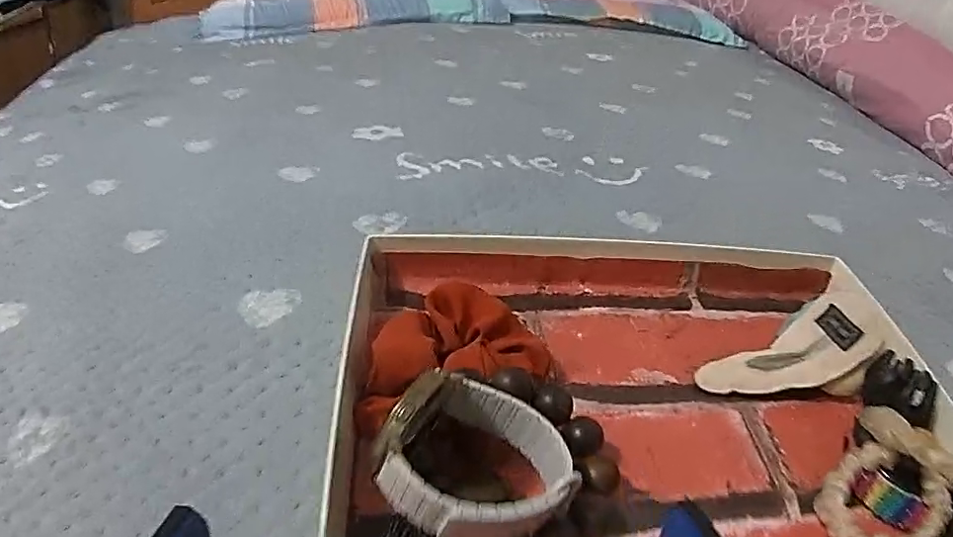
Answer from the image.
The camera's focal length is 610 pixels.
Could you tell me the width of the white-strap watch at (x=467, y=523), in cm? Tell me briefly.

Maybe 6.6 cm.

The orange scrunchie at (x=467, y=327) — depth, in cm? Tell me briefly.

30.4 cm from the camera.

What depth does the camera see the pillow at (x=566, y=1) at, in cm? Tell me briefly.

123.6 cm from the camera.

the grey bedspread at (x=83, y=327) vs the white-strap watch at (x=467, y=523), which is further away
Tell me briefly.

Probably the grey bedspread.

